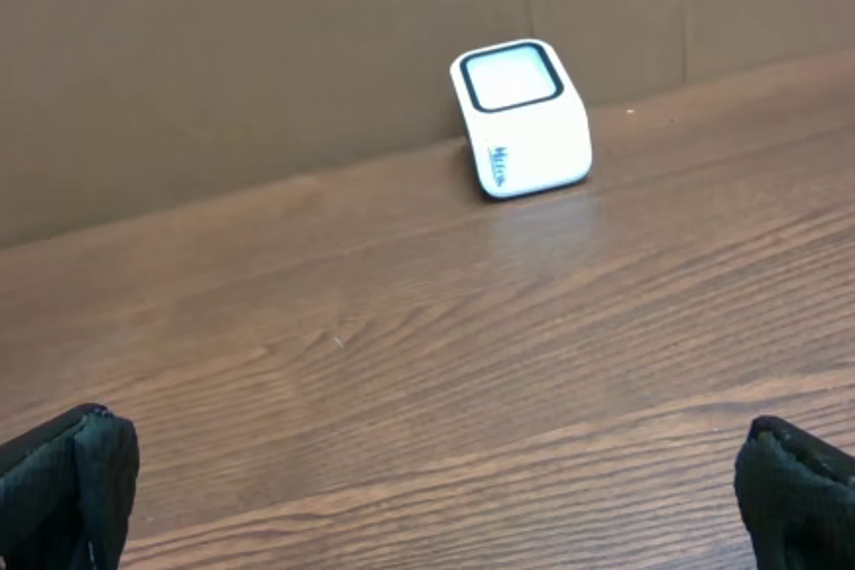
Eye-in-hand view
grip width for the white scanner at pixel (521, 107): 0.09 metres
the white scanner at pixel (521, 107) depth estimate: 0.49 metres
